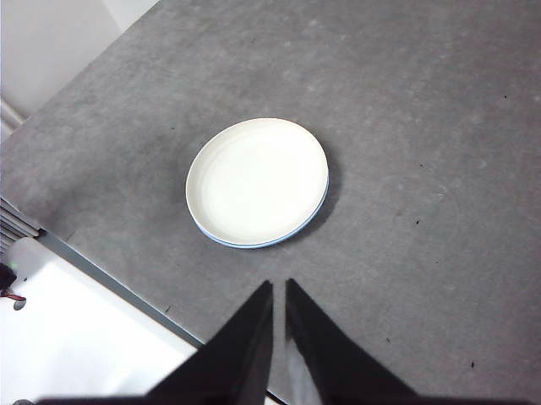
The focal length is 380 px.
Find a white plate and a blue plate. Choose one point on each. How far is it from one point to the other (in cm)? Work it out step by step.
White plate: pixel (255, 179), depth ~ 54.9 cm
Blue plate: pixel (313, 211), depth ~ 48.0 cm
Difference in the image plane ~ 8.9 cm
Depth difference = 54.9 - 48.0 = 6.9 cm
Distance = sqrt(difference in the image plane**2 + depth difference**2) = sqrt(8.9**2 + 6.9**2) = 11.3 cm
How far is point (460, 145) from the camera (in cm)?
51.5
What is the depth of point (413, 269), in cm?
44.1
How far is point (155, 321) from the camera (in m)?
0.484
